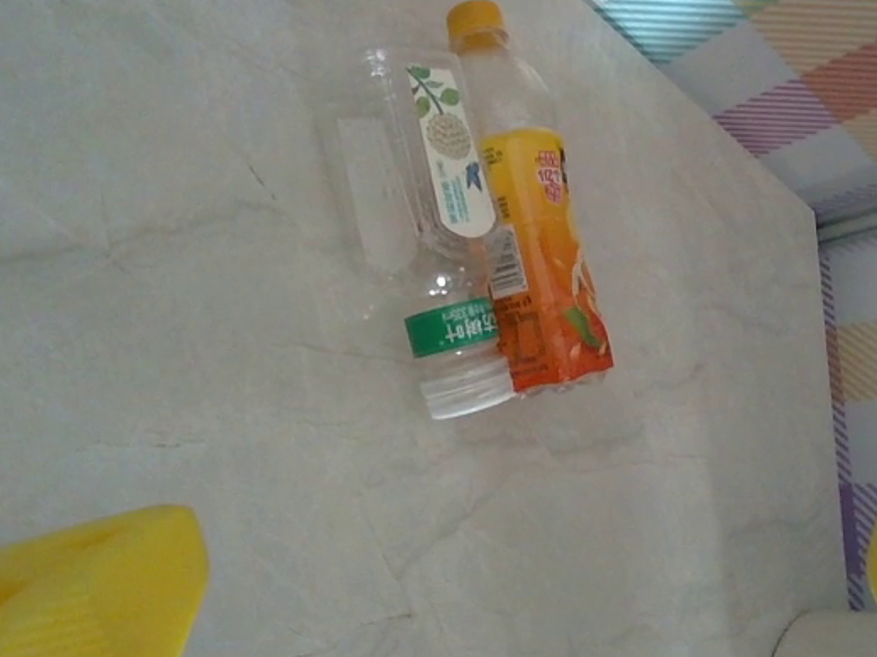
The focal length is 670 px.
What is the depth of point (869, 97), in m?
0.595
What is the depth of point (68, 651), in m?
0.067
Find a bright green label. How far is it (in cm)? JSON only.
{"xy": [456, 327], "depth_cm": 28.4}
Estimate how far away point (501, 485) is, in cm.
34.0
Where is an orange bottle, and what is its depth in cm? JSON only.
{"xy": [552, 332], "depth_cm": 31.1}
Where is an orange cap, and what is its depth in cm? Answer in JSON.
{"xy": [474, 16], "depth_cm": 34.6}
